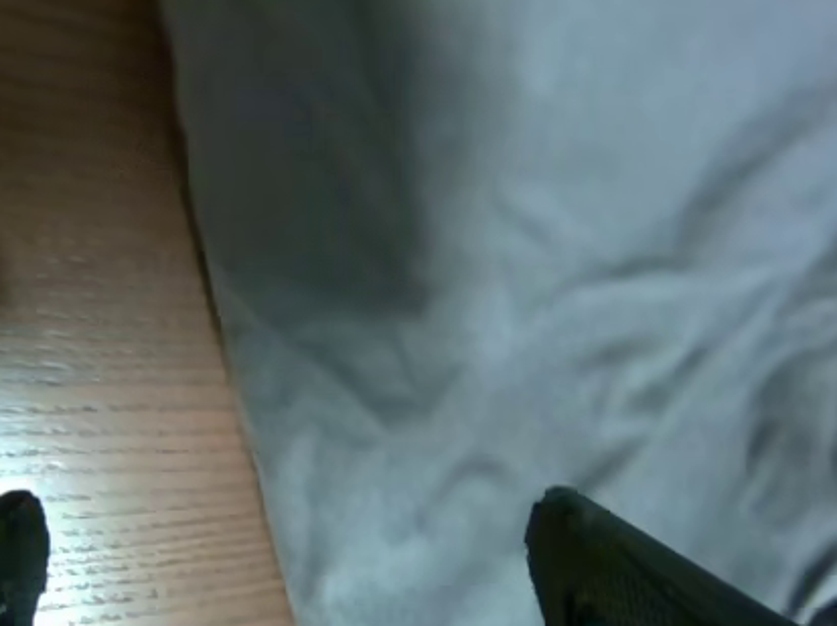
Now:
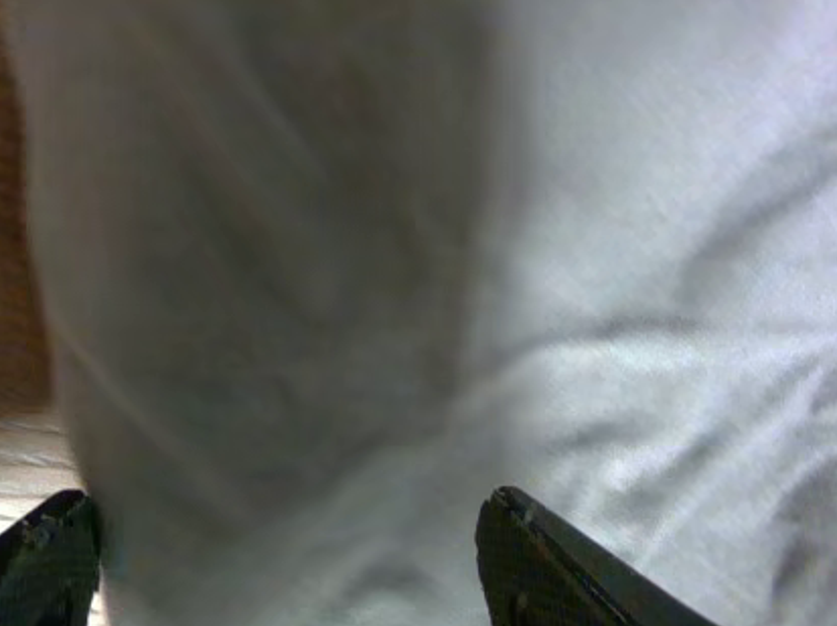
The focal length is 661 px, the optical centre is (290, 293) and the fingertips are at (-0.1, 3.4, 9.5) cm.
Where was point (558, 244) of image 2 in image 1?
[585, 205]
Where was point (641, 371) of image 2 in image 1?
[649, 301]
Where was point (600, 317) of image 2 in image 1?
[617, 261]
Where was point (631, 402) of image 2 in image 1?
[642, 324]
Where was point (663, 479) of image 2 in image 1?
[668, 378]
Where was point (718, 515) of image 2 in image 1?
[708, 402]
